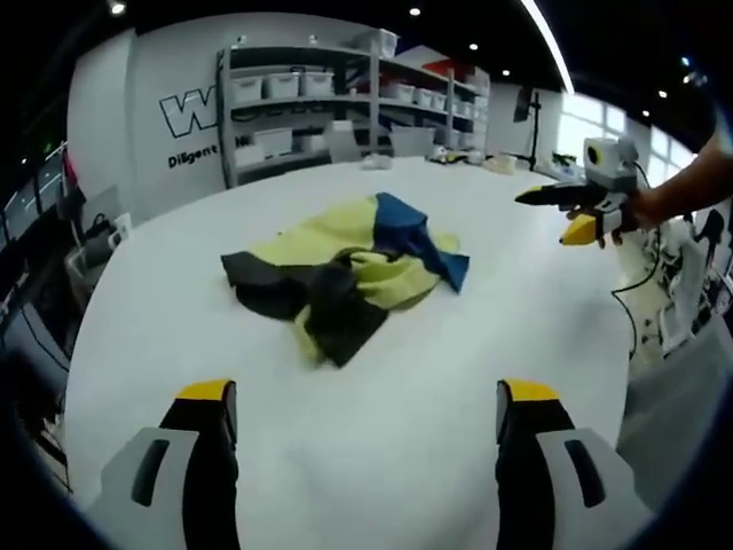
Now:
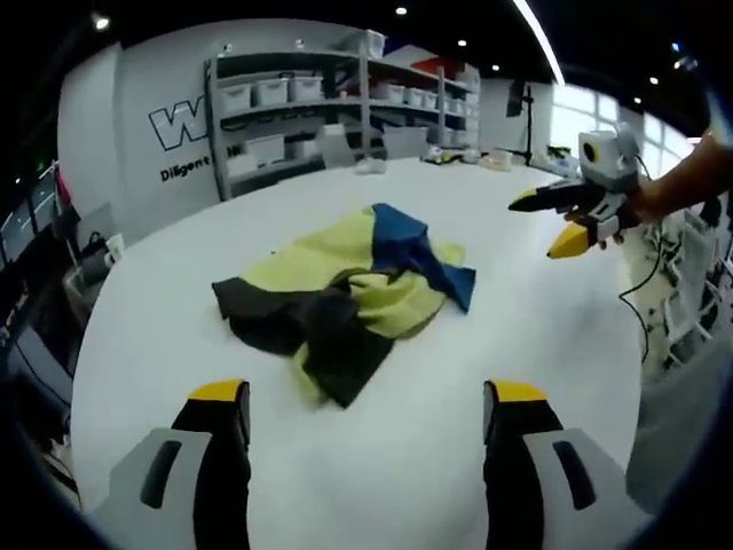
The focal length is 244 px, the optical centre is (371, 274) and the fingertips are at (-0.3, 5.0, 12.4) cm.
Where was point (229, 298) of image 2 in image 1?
[237, 269]
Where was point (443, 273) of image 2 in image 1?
[439, 258]
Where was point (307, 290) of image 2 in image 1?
[311, 264]
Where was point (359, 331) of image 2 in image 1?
[357, 302]
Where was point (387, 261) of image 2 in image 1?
[387, 244]
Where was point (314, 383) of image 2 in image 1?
[313, 342]
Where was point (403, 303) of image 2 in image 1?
[400, 278]
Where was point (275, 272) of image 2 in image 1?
[281, 248]
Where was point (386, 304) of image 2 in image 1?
[384, 278]
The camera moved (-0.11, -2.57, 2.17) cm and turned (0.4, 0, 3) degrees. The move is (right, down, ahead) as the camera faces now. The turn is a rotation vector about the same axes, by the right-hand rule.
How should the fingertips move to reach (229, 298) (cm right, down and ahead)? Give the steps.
In image 1: (237, 269)
Lens distortion: too large to triangulate
Estimated depth ≈ 25.9 cm
Right of the camera ≈ -17.2 cm
Down from the camera ≈ 2.9 cm
Offset = (right, down, depth) − fingertips = (-17.2, 2.9, 25.9) − (-0.3, 5.0, 12.4) = (-16.9, -2.1, 13.5) cm
Between the fingers? no
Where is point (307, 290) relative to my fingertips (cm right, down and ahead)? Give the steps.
In image 1: (311, 264)
Lens distortion: small
With the camera's turn undone = (311, 264) rotated by (-0.4, 0, -3) degrees = (311, 269)
Shift in y = 269 − 290 = -21 px
Pixels from centre = 269 − 274 = -5 px
Depth = (focal length × move down − pixels from centre × move ahead) ÷ shift = (244 × (-2.57) − (-5) × 2.17) ÷ (-21) = (-627.08 − (-10.85)) ÷ (-21) = -616.23 ÷ (-21) = 29.3 cm
Right of the camera = (x − centre x) × depth ÷ focal length = (307 − 371) × 29.3 ÷ 244 = -7.7 cm
Down from the camera = (y − centre y) × depth ÷ focal length = (290 − 274) × 29.3 ÷ 244 = 1.9 cm
Offset = (right, down, depth) − fingertips = (-7.7, 1.9, 29.3) − (-0.3, 5.0, 12.4) = (-7.4, -3.1, 16.9) cm
Between the fingers? no
